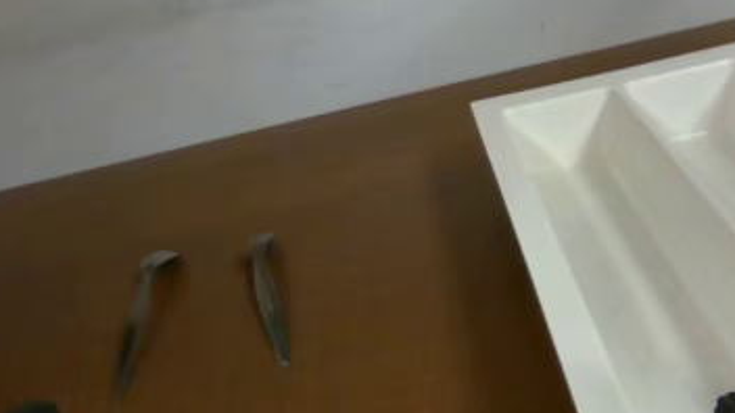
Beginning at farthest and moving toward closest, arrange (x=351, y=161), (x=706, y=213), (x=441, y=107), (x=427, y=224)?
(x=441, y=107)
(x=351, y=161)
(x=427, y=224)
(x=706, y=213)

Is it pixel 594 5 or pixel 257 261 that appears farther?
pixel 594 5

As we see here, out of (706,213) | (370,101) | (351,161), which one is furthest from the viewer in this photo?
(370,101)

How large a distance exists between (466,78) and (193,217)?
0.271 metres

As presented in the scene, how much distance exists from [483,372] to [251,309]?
0.499ft

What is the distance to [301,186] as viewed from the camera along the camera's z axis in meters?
0.518

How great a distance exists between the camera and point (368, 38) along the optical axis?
23.24 inches

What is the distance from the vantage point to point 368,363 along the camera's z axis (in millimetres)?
346

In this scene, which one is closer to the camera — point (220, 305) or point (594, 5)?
point (220, 305)

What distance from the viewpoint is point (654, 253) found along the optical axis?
1.185 feet

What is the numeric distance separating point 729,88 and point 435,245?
215mm

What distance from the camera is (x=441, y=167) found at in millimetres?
492

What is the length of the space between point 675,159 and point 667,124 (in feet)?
0.337

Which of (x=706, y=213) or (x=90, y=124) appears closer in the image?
(x=706, y=213)

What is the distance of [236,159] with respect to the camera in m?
0.591

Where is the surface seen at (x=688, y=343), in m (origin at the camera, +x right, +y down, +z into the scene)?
(0.148, 0.063, 0.307)

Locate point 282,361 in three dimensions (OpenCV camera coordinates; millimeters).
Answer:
(-44, 82, 363)

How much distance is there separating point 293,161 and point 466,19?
195mm

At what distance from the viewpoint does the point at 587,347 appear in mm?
246

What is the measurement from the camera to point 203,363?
378 millimetres

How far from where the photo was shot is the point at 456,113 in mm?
563

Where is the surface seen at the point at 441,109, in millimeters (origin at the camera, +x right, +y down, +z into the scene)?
(64, -83, 574)

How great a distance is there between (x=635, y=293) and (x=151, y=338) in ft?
0.903
